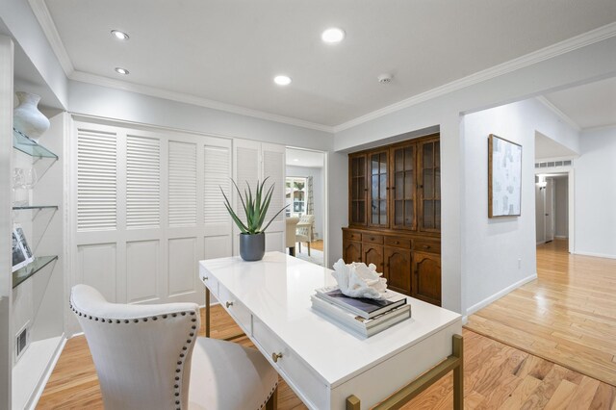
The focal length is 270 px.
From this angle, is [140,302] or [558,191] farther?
[558,191]

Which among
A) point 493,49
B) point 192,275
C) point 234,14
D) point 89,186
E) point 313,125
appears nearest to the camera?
point 234,14

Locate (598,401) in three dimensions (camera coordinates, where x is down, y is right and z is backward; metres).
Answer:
(1.18, 1.74, -1.62)

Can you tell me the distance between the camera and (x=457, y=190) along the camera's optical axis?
2.57m

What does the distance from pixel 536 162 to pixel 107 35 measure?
8.31m

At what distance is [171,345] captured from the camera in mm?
789

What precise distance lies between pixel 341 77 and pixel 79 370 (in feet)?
10.2

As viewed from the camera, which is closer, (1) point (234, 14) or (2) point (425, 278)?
(1) point (234, 14)

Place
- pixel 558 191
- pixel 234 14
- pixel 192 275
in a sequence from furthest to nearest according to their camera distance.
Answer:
pixel 558 191, pixel 192 275, pixel 234 14

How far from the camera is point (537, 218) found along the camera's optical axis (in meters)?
7.65

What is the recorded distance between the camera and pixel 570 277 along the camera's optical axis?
408cm

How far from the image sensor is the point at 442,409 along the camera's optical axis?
1570 mm

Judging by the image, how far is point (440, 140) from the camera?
2764 mm

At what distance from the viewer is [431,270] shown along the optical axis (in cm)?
300

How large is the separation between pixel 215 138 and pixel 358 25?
2.00 meters

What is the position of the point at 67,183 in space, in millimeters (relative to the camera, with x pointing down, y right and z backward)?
(-186, -2064, -2324)

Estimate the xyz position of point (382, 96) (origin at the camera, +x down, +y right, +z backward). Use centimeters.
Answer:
(-116, 80, -290)

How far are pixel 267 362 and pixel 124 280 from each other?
6.91ft

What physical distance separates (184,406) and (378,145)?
138 inches

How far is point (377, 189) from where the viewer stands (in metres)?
3.89

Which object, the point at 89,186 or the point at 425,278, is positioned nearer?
the point at 89,186

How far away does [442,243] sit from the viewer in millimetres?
2711

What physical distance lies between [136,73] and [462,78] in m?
2.91
